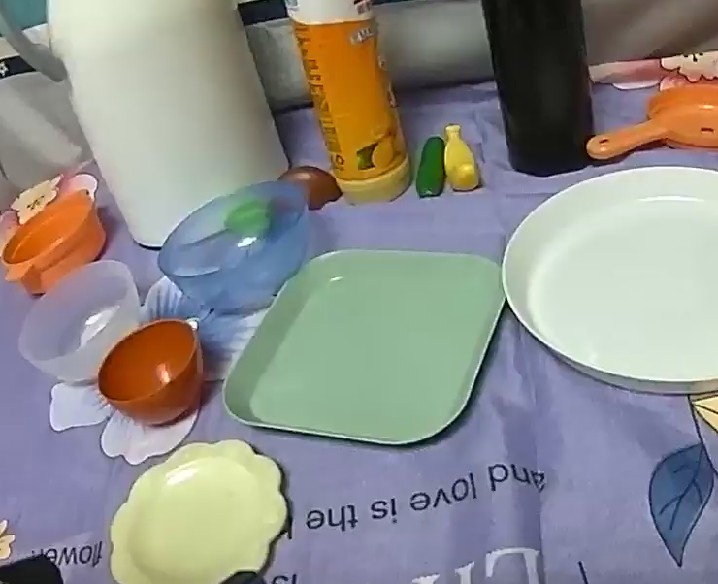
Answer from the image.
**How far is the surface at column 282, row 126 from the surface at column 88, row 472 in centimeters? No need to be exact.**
36 cm

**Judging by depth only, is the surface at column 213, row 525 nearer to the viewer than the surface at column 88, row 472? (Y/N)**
Y

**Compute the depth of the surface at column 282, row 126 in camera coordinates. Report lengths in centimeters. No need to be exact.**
65 cm

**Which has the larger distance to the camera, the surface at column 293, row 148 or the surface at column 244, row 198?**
the surface at column 293, row 148

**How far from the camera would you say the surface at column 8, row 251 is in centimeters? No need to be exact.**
59 cm

